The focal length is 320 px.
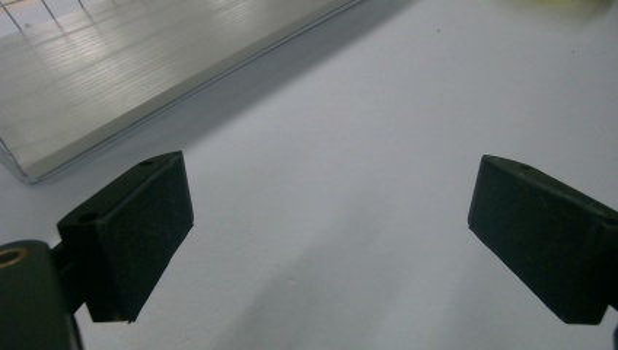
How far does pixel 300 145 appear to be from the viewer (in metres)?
0.204

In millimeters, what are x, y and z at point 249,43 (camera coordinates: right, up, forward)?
(-46, 102, 244)

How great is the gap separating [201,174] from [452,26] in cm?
26.3

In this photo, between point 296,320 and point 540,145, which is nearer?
point 296,320

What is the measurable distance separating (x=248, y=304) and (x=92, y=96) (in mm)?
171

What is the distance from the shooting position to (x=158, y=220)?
0.267ft

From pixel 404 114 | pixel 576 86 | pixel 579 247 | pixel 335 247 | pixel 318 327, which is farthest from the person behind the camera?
pixel 576 86

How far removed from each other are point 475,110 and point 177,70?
0.708 ft

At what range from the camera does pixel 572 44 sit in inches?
11.03

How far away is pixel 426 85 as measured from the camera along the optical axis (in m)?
0.242

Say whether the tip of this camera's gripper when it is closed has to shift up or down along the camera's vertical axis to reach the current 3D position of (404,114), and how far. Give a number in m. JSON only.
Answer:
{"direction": "up", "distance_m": 0.045}

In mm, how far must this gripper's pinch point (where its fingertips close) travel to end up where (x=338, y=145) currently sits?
96

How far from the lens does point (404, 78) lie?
246 millimetres

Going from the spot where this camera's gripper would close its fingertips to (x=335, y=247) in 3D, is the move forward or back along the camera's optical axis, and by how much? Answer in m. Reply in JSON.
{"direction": "forward", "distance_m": 0.051}

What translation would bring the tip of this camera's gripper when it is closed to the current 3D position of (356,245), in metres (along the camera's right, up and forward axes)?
(0.014, -0.034, 0.052)

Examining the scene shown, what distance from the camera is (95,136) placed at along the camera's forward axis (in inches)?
7.48

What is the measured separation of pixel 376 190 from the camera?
18.4 centimetres

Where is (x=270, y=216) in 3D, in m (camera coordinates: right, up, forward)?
(-0.021, -0.022, 0.172)

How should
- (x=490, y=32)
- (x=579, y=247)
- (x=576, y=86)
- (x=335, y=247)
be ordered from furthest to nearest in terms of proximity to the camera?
(x=490, y=32), (x=576, y=86), (x=335, y=247), (x=579, y=247)

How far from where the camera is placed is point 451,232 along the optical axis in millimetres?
169

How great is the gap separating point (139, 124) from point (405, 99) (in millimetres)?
187

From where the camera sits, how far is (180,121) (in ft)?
0.702

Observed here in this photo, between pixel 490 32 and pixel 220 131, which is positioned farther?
pixel 490 32

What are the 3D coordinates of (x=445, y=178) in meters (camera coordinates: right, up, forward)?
(0.082, -0.002, 0.190)

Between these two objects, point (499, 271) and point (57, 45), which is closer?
point (499, 271)

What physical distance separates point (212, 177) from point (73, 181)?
0.264 feet

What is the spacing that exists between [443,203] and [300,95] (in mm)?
123
